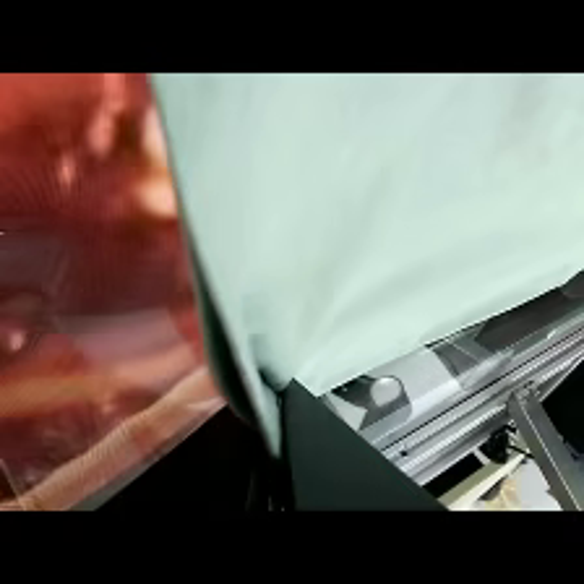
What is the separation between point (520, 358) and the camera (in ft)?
1.776

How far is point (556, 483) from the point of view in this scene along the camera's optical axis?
1.744 ft

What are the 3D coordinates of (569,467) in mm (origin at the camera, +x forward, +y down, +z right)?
(540, 143, 256)

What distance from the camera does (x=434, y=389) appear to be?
432mm

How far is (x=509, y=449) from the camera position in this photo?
0.753 meters

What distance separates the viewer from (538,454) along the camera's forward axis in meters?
0.546

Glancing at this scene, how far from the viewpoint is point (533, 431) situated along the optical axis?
55.2 cm

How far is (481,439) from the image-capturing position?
2.372ft

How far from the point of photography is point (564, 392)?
705mm

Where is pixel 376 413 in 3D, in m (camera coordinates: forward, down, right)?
(0.399, 0.071, 0.067)

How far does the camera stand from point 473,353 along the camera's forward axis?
45.1 centimetres
